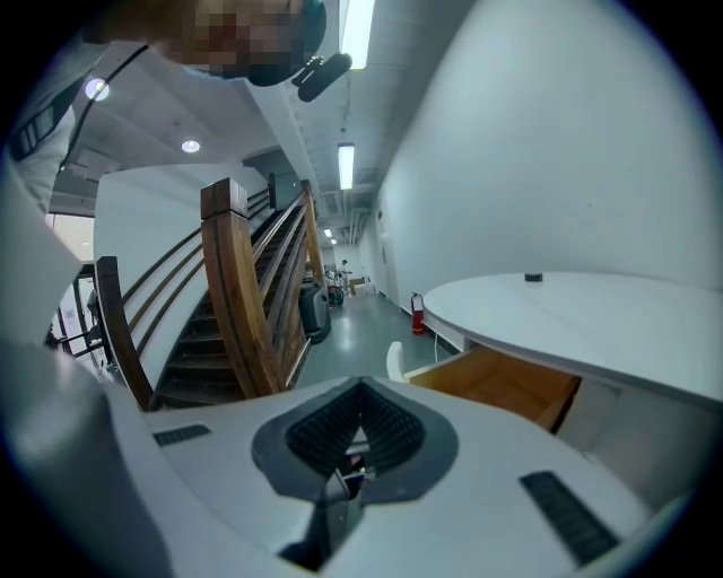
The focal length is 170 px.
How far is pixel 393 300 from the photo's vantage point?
3136 millimetres

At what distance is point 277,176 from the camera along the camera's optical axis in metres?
4.034

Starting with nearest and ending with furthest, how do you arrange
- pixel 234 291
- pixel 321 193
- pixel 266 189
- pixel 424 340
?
pixel 234 291 → pixel 424 340 → pixel 321 193 → pixel 266 189

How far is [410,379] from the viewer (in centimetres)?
29.5

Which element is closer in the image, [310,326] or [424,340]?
[424,340]

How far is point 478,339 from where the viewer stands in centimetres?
17.5

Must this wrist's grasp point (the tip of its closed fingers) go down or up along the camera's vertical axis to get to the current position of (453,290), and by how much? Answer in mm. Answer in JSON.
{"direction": "up", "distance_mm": 60}

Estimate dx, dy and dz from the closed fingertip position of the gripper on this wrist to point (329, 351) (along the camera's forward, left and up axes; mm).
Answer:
(1604, 358, -553)

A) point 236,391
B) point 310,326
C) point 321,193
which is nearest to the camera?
point 236,391

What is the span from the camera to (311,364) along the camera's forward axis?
4.928ft

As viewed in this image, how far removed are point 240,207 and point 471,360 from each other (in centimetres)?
95.4

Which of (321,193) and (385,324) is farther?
(321,193)

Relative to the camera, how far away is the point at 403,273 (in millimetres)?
2315

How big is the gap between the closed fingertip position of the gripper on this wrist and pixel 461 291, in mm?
351

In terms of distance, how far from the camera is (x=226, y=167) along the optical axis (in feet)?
6.920

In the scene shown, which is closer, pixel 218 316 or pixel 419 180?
pixel 218 316

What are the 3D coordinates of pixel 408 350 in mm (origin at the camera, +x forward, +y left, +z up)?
(1533, -413, -534)

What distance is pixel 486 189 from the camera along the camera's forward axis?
68.9 cm

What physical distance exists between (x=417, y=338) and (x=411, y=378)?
1.543m

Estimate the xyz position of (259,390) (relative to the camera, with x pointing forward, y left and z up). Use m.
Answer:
(0.636, 0.471, -0.433)

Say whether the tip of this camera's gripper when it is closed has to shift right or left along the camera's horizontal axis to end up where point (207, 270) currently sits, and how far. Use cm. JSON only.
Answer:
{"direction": "left", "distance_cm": 61.7}

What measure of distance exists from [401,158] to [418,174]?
1.542ft

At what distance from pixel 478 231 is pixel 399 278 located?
68.75 inches

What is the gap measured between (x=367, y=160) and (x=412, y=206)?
147.1 cm

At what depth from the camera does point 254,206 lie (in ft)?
9.640

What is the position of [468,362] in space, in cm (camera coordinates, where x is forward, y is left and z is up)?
(32.2, -22.5, -15.0)

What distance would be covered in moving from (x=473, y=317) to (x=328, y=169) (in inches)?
122.30
